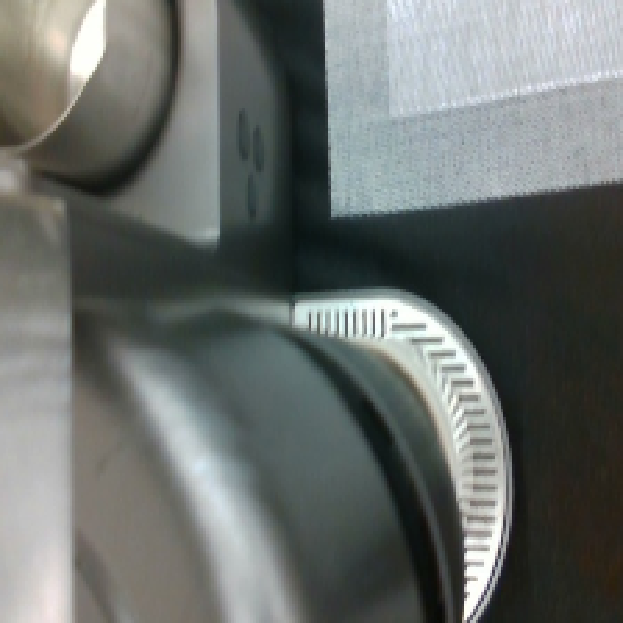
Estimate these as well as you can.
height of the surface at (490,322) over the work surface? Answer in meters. 0.000
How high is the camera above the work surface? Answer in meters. 0.425
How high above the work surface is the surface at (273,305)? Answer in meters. 0.053
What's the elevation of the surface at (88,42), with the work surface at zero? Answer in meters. 0.085
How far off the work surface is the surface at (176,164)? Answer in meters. 0.132
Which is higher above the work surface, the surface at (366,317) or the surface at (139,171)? surface at (139,171)
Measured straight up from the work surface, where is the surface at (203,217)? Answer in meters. 0.133
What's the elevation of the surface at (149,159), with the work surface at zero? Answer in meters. 0.132
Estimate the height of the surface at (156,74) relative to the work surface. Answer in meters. 0.138
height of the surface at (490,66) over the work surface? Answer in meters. 0.000
